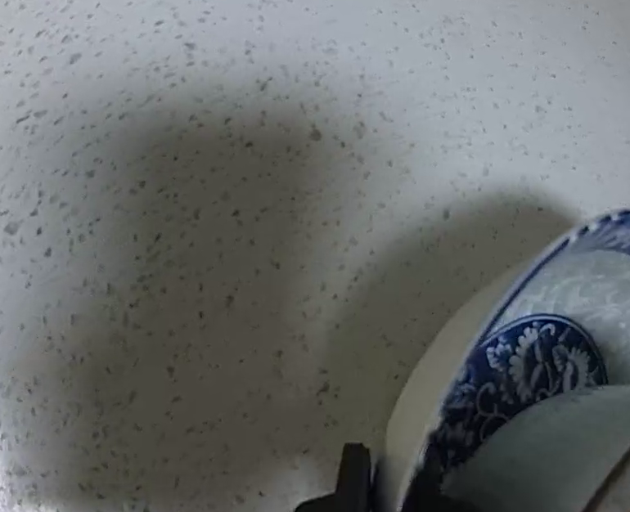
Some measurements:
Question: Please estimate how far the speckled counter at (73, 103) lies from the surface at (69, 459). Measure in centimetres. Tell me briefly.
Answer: About 8.4 cm.

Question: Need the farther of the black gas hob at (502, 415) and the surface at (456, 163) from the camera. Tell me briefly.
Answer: I'd need a view that shows the black gas hob, and this one doesn't.

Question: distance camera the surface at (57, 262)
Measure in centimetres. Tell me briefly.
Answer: 10.6 cm, roughly.

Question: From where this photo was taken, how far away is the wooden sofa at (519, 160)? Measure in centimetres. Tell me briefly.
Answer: No wooden sofa in view, so I can't say.

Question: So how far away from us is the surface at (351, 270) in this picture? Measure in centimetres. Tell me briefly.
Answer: Its depth is about 13.9 cm.

